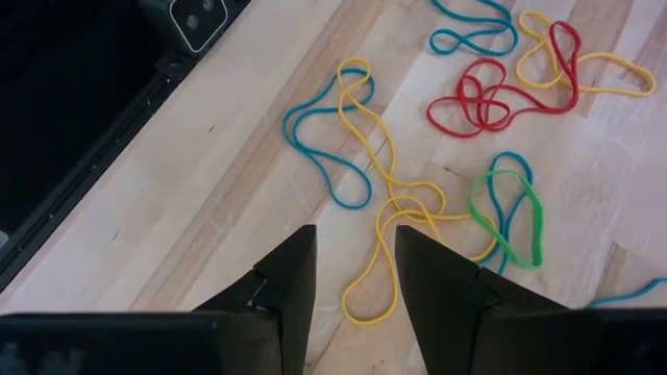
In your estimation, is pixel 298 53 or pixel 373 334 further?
pixel 298 53

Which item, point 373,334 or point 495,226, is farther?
point 495,226

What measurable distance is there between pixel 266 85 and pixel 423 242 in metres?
0.20

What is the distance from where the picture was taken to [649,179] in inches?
9.36

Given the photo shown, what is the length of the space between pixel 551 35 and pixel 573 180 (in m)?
0.12

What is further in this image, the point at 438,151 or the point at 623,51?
the point at 623,51

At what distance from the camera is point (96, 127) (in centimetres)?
23.7

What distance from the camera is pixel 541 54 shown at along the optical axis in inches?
10.49

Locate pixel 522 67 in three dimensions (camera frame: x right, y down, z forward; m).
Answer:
(0.149, -0.092, 0.262)

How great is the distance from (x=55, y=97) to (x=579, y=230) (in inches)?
14.89

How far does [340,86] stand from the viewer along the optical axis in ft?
0.83

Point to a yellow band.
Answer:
[380, 220]

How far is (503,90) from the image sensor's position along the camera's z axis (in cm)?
25.6

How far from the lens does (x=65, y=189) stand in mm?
224

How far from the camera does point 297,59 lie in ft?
0.85

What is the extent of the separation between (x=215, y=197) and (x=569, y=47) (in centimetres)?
29.6

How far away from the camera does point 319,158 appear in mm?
235

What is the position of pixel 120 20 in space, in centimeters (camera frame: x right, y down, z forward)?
(-16.6, -13.0, 26.4)
